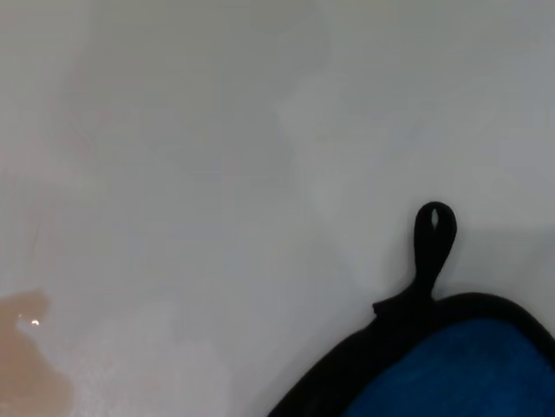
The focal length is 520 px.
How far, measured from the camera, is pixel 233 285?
195mm

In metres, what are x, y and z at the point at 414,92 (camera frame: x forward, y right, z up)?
(0.227, 0.056, 0.050)

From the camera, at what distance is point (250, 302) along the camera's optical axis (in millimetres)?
194

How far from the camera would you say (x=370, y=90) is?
22.5cm

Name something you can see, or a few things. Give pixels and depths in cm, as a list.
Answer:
- stain (26, 366): 18.0 cm

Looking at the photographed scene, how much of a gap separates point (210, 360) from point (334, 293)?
0.168 ft

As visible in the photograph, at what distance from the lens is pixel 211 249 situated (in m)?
0.20

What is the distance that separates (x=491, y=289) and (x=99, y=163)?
0.16 meters

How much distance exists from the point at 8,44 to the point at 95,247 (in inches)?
3.67

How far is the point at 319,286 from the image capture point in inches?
7.81

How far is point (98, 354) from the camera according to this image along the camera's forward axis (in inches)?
7.22

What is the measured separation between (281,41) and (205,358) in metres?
0.14

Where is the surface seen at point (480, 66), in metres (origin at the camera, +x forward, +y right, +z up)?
(0.235, 0.087, 0.063)

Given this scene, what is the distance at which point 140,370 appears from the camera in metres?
0.18

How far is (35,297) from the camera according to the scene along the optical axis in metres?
0.19
